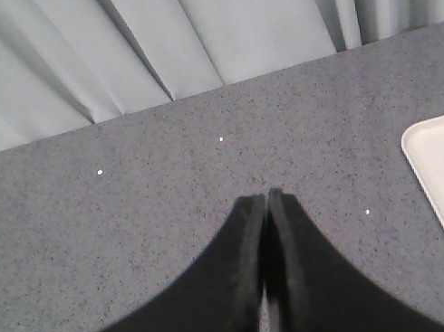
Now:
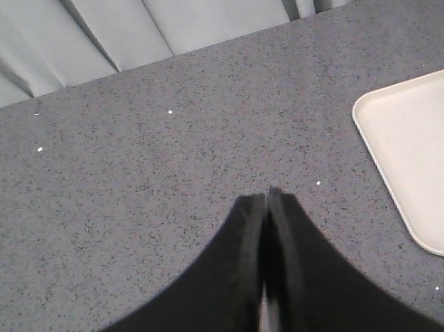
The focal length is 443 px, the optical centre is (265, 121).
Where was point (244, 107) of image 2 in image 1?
[292, 135]
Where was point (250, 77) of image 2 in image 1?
[298, 106]
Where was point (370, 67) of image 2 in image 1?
[418, 97]
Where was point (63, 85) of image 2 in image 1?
[122, 112]
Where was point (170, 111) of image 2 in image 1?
[221, 138]
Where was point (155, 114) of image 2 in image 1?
[207, 141]
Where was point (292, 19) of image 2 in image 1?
[338, 50]
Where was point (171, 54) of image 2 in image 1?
[222, 84]
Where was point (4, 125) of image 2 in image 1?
[67, 148]
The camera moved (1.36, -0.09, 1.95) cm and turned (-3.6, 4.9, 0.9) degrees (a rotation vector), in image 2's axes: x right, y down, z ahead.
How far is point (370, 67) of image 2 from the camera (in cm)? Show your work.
Same point in image 1: (418, 97)
Lens distortion: small
With the camera's turn undone = (418, 97) rotated by (3.6, -4.9, -0.9) degrees = (377, 68)
Disparity in x = 377 - 370 = 7 px, too small to triangulate
Depth by eye ~ 59.2 cm
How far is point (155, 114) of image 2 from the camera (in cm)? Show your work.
Same point in image 1: (207, 141)
Lens distortion: small
With the camera's turn undone = (207, 141) rotated by (3.6, -4.9, -0.9) degrees = (168, 114)
Disparity in x = 168 - 155 = 13 px
Pixels from centre = 168 - 265 = -97 px
Depth = (focal length * move right - pixels from centre * move ahead) / disparity = (443 * 1.36 - (-97) * 1.95) / 13 = (602.48 - (-189.15)) / 13 = 791.63 / 13 = 60.9 cm
